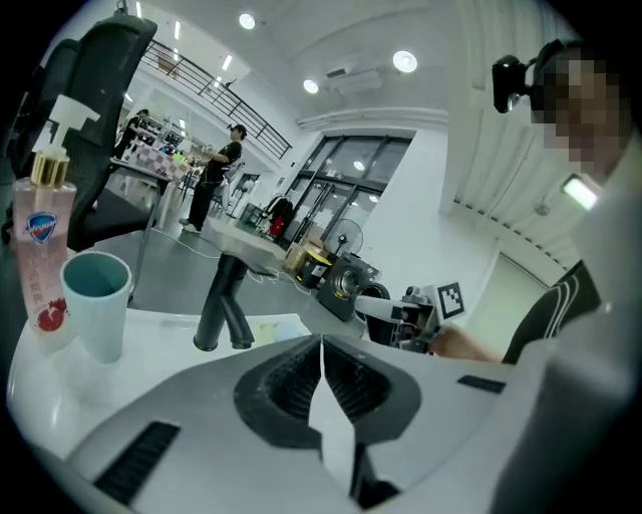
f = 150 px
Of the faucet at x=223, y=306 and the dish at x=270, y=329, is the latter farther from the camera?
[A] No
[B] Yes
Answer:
[B]
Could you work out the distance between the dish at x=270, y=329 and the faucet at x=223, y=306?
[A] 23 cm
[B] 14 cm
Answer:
[A]
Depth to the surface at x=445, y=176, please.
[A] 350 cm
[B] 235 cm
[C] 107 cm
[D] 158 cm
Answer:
[D]
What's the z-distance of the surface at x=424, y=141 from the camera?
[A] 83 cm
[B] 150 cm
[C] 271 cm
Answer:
[C]
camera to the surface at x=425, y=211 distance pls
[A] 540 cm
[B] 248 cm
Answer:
[B]
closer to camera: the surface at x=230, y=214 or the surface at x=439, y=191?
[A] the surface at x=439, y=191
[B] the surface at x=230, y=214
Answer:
[A]
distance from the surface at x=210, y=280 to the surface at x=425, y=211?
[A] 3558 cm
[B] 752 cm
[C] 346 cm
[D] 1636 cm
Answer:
[C]
